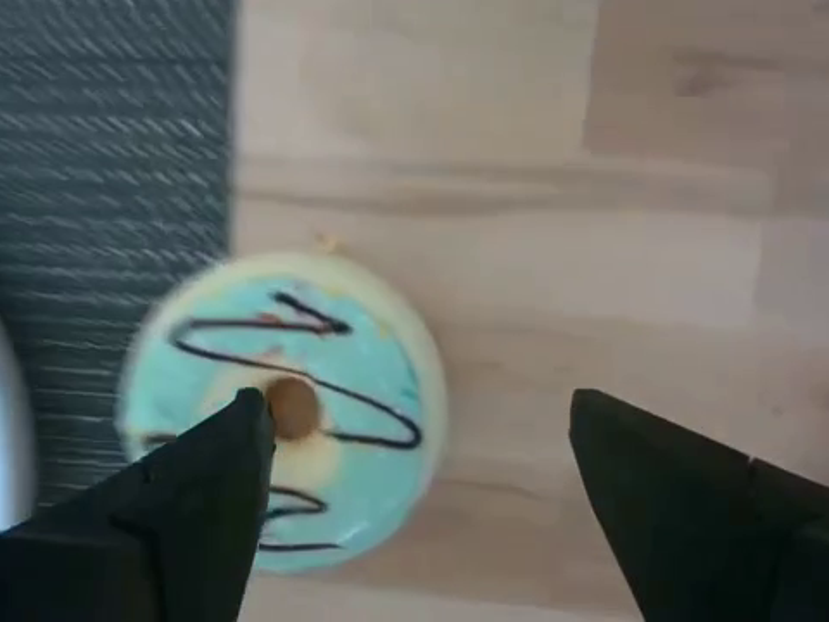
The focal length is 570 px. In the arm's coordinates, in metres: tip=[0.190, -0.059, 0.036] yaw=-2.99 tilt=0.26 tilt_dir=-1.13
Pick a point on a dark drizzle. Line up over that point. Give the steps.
Dark drizzle: pixel (325, 325)
Where the gripper would land: (424, 385)
Error right in the image ≈ -0.024 m
Error up in the image ≈ 0.015 m
Image right, in the arm's axes = (cos(yaw), sin(yaw)) = (cos(-2.99), sin(-2.99)) = (-0.989, -0.151)
Image up, in the arm's axes = (-sin(yaw), cos(yaw)) = (0.151, -0.989)
Move = error right · image right + error up · image up = -0.024 · (-0.989, -0.151) + 0.015 · (0.151, -0.989) = (0.026, -0.011) m
Goal = tip + move = (0.190, -0.059) + (0.026, -0.011) = (0.216, -0.070) m
Length of the move = √(0.026² + (-0.011)²) = 0.028 m
Already lined up (within 0.02 m)? 0.028 ≥ 0.02, so no
